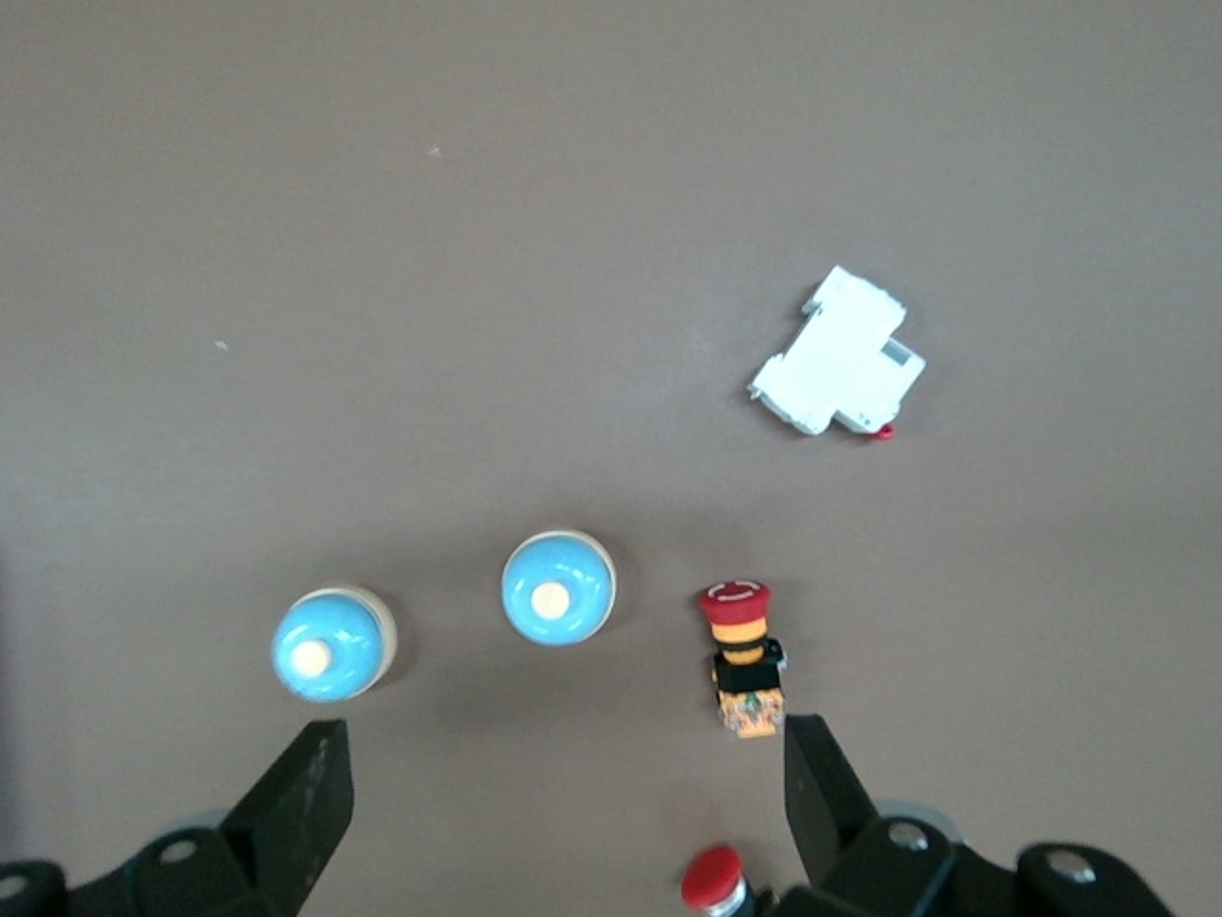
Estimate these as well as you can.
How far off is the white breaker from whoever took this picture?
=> About 14.7 inches.
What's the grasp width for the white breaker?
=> Roughly 2.5 inches.
